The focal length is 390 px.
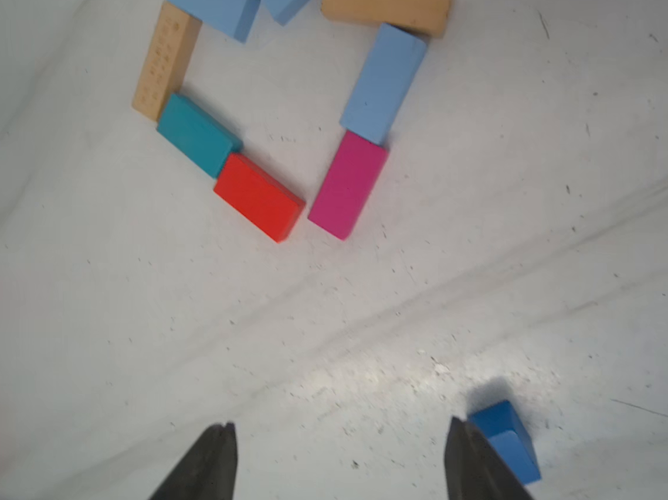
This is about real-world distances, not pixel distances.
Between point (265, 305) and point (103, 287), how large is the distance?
0.156 meters

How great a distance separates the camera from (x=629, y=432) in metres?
0.231

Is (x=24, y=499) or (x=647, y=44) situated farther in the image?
(x=24, y=499)

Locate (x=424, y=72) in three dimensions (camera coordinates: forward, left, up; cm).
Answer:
(23.0, -5.5, 10.1)

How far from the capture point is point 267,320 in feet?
0.977

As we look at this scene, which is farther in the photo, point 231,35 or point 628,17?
point 231,35

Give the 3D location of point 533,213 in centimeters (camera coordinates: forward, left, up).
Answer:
(22.5, -11.6, 2.0)

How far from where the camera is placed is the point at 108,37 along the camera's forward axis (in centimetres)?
30.2

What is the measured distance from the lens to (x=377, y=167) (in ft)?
0.766

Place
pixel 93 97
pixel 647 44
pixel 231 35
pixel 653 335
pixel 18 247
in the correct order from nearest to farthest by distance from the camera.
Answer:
pixel 647 44, pixel 653 335, pixel 231 35, pixel 93 97, pixel 18 247

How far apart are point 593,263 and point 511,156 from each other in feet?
0.239

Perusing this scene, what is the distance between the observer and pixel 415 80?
0.765ft

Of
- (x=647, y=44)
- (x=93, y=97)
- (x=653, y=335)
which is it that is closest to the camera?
(x=647, y=44)

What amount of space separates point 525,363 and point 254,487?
227 mm

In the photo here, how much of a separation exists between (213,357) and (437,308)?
0.588 ft

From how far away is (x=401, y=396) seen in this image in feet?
0.895

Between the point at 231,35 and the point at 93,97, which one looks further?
the point at 93,97

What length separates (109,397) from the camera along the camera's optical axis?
36.5 cm

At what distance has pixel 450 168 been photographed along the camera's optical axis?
9.28 inches

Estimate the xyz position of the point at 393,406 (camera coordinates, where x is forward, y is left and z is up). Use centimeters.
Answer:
(27.6, -4.1, -9.8)

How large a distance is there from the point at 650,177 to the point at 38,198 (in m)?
0.456

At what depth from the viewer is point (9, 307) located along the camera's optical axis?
0.390m

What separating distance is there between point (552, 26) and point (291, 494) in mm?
345
